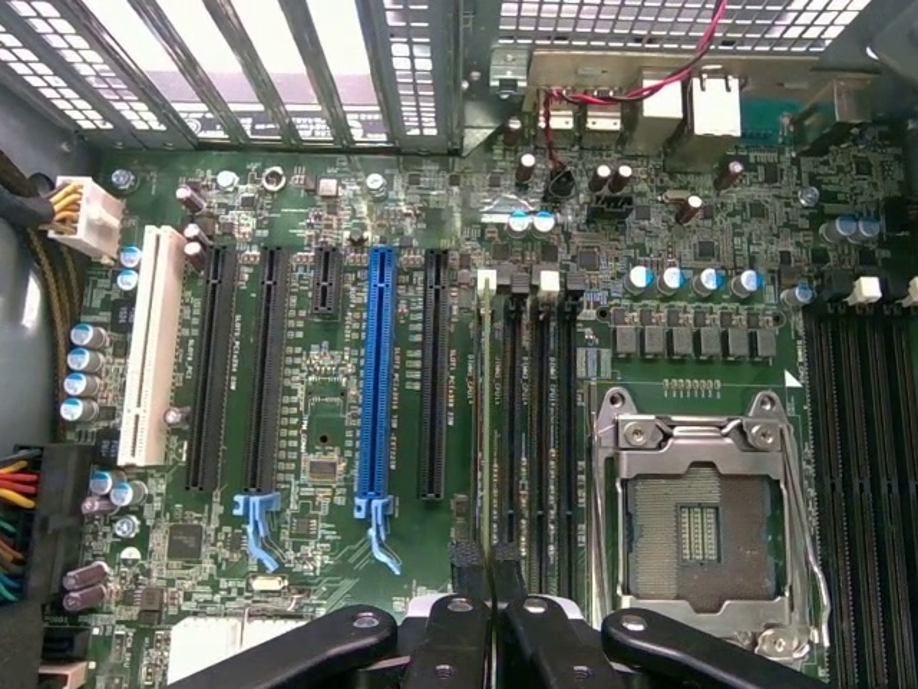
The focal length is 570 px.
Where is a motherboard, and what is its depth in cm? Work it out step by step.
Position in the image: (425, 352)
Edges: (89, 405), (809, 393)
Apparent size = √((809 − 89)² + (405 − 393)²) = 720 px
Physical size ≈ 27.0 cm
Distance from the camera = focal length × physical size / apparent size = 570 × 27.0 / 720 = 21.4 cm
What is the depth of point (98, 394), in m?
0.21
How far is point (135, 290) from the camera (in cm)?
21.6
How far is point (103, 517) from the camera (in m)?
0.20
